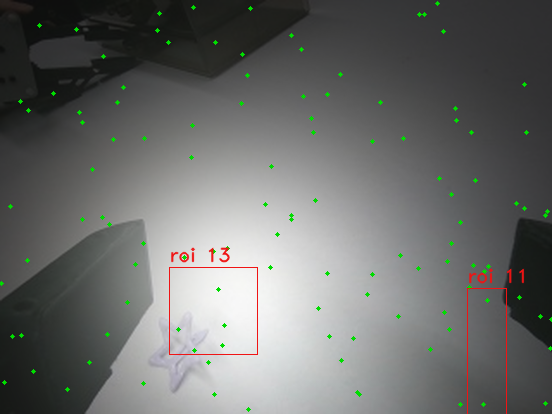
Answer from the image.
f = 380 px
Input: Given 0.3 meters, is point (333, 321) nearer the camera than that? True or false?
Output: true
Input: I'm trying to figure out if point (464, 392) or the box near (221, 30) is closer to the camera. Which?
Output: point (464, 392)
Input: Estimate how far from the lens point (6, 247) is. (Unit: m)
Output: 0.238 meters
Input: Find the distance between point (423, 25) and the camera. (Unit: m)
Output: 0.303 meters
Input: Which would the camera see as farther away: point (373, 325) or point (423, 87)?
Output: point (423, 87)
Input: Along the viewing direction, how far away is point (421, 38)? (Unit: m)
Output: 0.287 meters
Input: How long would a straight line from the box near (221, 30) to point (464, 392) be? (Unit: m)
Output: 0.302 meters
